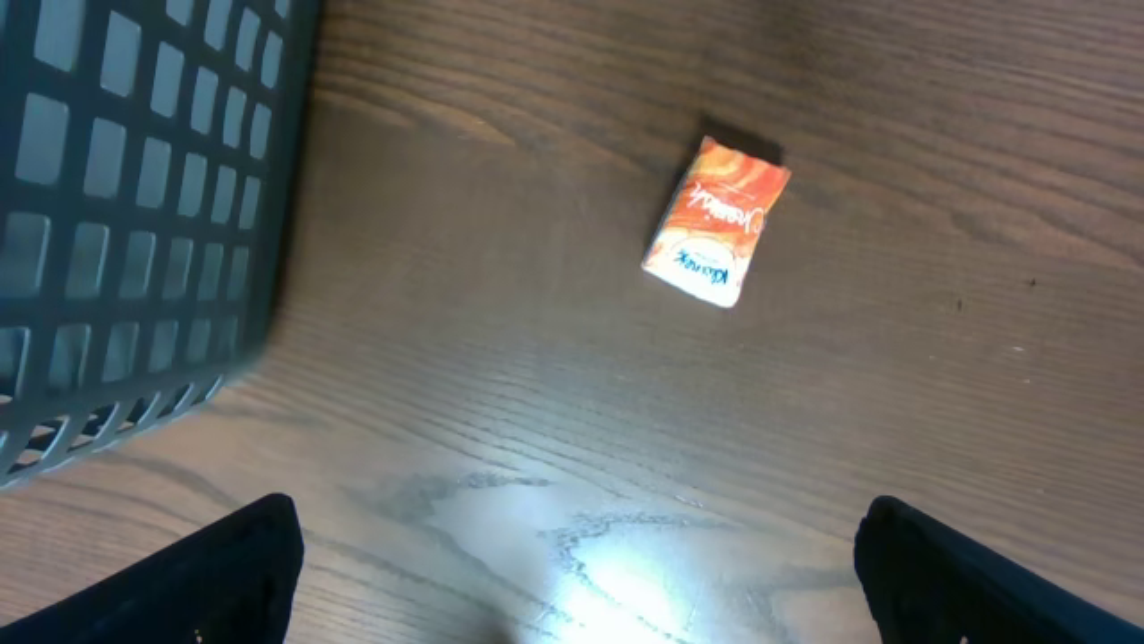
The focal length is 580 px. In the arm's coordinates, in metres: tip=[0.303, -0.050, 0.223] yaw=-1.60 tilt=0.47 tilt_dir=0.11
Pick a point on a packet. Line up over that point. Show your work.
Packet: pixel (701, 251)
Spot straight below the gripper: (603, 386)
Gap right in the image ≈ 0.048 m
Gap up in the image ≈ 0.071 m
Image right, in the arm's axes = (cos(yaw), sin(yaw)) = (cos(-1.60), sin(-1.60)) = (-0.029, -1.000)
Image up, in the arm's axes = (-sin(yaw), cos(yaw)) = (1.000, -0.029)
Move = gap right × image right + gap up × image up = 0.048 × (-0.029, -1.000) + 0.071 × (1.000, -0.029) = (0.070, -0.050) m
Target = tip + move = (0.303, -0.050) + (0.070, -0.050) = (0.373, -0.100) m
Distance to move = √(0.070² + (-0.050)²) = 0.086 m
Already lined up (within 0.02 m)? 0.086 ≥ 0.02, so no
